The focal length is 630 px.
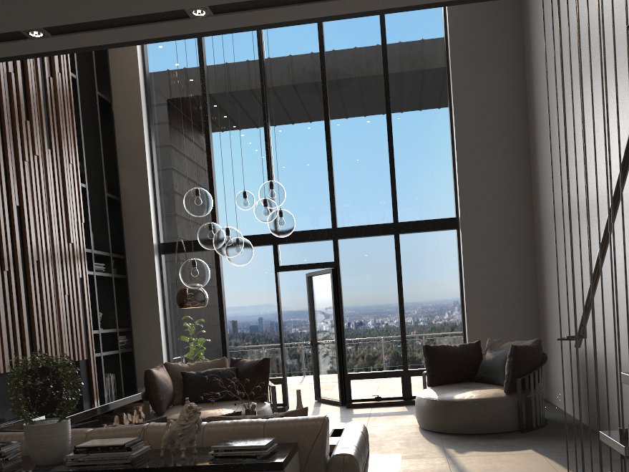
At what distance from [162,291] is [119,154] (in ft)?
6.60

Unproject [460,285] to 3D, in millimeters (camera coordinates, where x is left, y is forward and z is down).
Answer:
(-2002, 8548, 672)

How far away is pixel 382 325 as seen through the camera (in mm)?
8742

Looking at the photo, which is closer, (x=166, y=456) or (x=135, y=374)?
(x=166, y=456)

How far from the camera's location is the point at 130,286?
9.03 metres

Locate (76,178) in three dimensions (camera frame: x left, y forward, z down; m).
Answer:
(2.80, 7.68, -0.65)

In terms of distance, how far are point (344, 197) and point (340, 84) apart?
5.12 ft

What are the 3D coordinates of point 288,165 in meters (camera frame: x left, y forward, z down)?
(0.37, 9.18, -0.97)

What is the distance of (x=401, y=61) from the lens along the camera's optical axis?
29.9 ft

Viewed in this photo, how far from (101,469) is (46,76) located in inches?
223

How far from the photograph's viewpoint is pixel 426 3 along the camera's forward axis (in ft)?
9.52

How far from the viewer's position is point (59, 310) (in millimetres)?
6833

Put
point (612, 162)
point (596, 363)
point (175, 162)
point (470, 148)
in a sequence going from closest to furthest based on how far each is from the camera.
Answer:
point (596, 363)
point (612, 162)
point (470, 148)
point (175, 162)

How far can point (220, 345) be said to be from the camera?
29.6 feet

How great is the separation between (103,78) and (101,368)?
4113 millimetres

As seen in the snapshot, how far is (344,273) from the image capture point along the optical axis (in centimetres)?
890

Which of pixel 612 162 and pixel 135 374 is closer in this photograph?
pixel 612 162

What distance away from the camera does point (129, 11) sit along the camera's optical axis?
9.21 feet

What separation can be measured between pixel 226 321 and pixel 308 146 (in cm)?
274

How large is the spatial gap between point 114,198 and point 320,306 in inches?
129

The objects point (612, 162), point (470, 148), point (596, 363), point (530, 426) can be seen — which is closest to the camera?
point (596, 363)

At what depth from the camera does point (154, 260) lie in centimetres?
902
